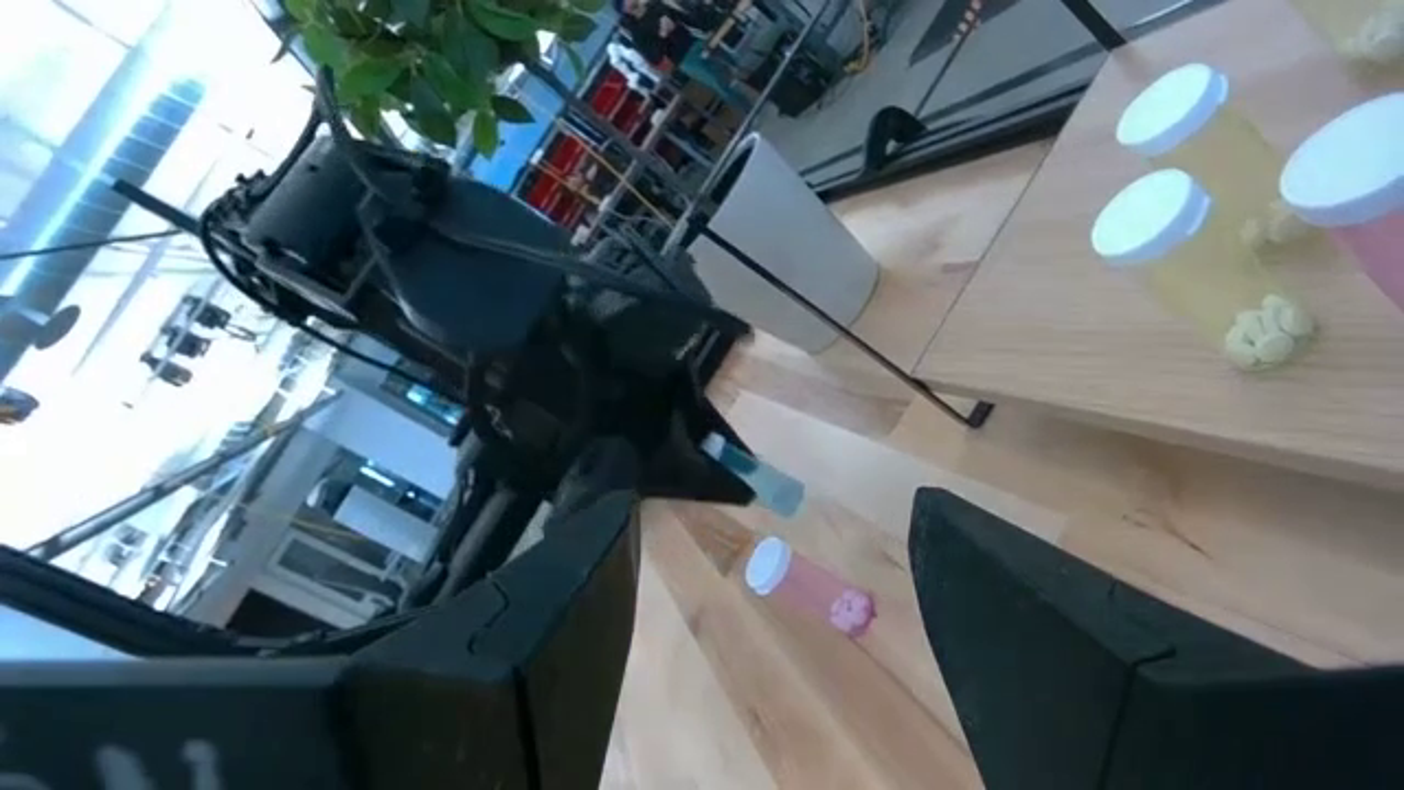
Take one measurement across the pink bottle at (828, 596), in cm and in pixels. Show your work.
Real size ≈ 6.9 cm
Edge pixels: (750, 557), (872, 618)
Apparent size = √((872 - 750)² + (618 - 557)²) = 136 px
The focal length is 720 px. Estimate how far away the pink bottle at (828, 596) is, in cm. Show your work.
Depth = focal length × real size / apparent size = 720 × 6.9 / 136 = 36.5 cm
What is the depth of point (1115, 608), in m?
0.068
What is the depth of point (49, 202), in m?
3.415
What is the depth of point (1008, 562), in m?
0.079
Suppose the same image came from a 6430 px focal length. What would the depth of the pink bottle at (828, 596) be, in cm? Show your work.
Depth = focal length × real size / apparent size = 6430 × 6.9 / 136 = 326.2 cm
